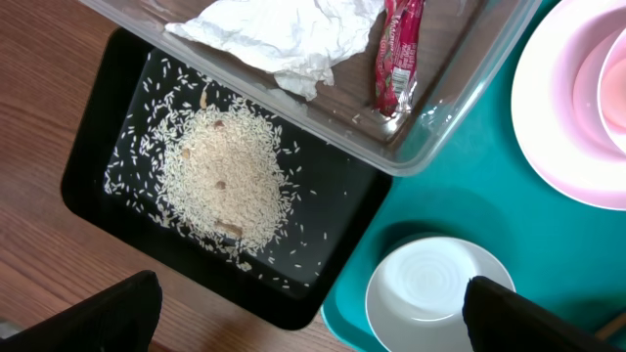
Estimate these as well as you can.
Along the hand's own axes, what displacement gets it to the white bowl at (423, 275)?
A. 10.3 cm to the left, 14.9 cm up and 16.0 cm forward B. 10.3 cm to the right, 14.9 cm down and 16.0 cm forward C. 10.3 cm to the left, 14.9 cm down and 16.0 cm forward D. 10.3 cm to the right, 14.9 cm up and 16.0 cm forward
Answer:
B
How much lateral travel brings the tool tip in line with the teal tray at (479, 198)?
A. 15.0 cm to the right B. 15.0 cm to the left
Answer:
A
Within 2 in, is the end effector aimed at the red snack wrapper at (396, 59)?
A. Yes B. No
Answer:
B
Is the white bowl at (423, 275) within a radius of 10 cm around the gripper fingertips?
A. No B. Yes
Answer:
A
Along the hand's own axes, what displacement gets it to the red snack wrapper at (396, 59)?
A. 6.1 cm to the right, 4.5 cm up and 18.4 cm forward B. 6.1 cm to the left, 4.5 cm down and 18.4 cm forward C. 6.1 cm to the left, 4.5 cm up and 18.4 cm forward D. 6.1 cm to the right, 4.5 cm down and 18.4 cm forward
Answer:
A
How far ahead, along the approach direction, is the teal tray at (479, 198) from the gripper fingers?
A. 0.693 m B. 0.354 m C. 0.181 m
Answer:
C
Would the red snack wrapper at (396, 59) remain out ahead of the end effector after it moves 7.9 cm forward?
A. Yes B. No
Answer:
A
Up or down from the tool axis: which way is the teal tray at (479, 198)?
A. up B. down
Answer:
B
